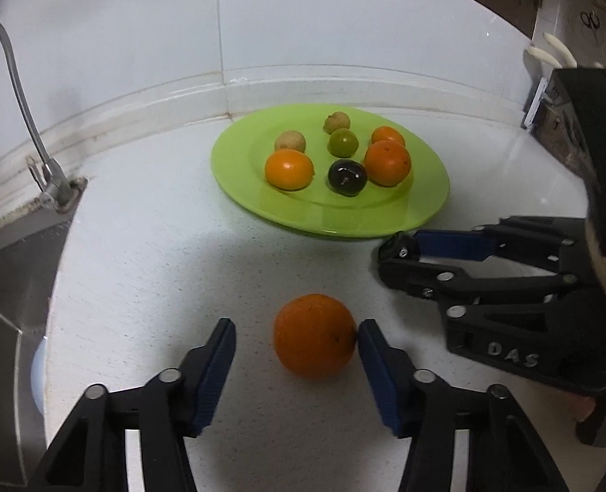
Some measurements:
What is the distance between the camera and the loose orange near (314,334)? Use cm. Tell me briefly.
Roughly 10.6 centimeters.
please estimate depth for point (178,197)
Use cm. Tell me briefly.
Close to 20.9 centimeters.
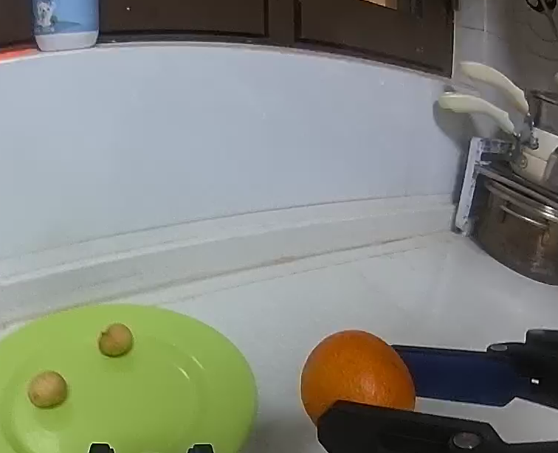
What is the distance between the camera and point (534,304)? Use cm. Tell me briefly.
Roughly 55.5 centimeters.
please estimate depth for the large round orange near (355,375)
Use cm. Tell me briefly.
Close to 12.8 centimeters.
